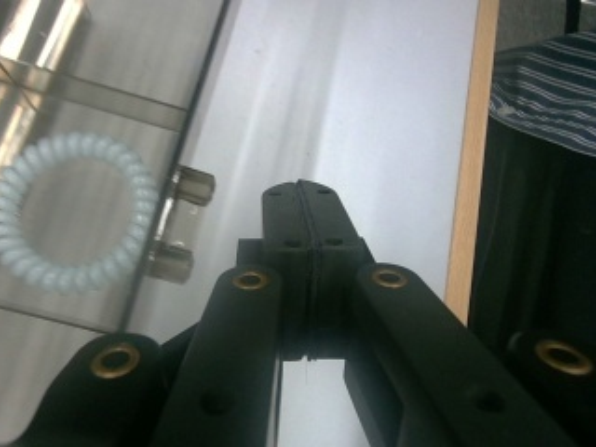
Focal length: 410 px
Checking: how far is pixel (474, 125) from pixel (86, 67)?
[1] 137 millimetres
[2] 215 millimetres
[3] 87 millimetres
2
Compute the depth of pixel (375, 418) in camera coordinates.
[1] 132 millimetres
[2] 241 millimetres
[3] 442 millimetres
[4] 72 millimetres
4
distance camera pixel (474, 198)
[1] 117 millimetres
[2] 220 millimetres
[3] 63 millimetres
2
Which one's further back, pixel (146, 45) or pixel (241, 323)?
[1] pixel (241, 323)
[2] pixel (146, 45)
2
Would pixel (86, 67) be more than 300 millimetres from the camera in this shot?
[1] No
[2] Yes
1
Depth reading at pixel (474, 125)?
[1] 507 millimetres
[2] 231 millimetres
2
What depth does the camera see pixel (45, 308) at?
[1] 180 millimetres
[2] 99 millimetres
1
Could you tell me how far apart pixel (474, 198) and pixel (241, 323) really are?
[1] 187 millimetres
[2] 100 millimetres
1
